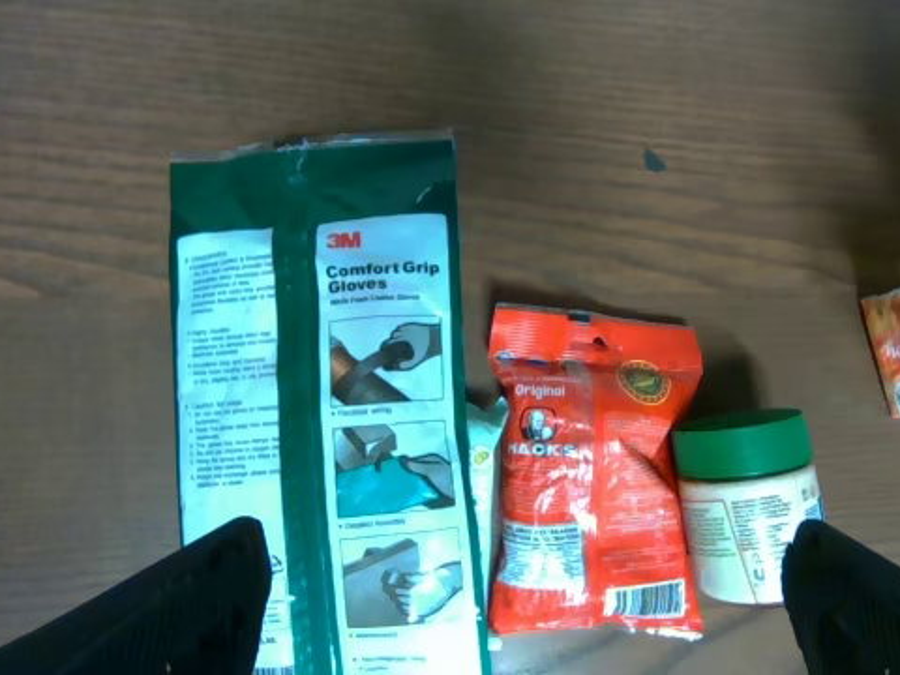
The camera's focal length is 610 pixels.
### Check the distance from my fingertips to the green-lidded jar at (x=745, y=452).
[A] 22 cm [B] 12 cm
[A]

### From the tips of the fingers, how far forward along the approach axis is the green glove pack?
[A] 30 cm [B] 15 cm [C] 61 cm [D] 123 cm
[B]

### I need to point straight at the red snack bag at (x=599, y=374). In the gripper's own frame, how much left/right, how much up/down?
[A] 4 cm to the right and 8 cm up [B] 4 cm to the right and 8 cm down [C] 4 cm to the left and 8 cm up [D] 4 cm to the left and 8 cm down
[B]

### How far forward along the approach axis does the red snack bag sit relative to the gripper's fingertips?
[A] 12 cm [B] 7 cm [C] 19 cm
[C]

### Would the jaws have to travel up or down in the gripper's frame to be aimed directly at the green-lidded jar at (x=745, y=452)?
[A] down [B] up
[A]

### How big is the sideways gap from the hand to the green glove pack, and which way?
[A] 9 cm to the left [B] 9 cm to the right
[A]

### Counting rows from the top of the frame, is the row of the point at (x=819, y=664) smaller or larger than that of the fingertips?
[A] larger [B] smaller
[A]

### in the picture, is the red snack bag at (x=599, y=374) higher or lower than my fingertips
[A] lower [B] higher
[B]

